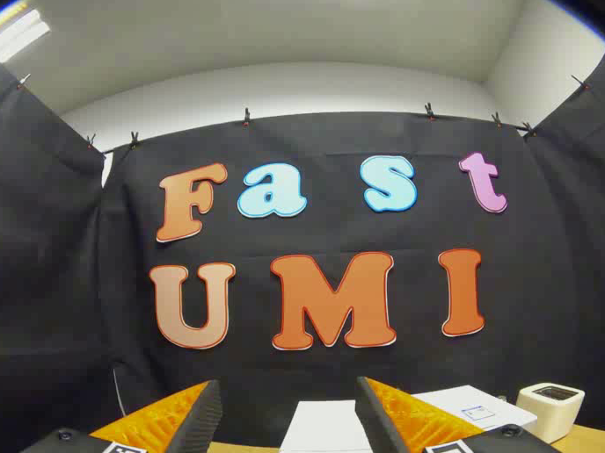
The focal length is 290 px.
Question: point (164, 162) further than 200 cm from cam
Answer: no

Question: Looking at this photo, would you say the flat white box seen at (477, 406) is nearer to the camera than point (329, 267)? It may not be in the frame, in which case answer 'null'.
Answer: yes

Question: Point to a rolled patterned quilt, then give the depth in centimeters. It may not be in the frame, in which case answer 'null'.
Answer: null

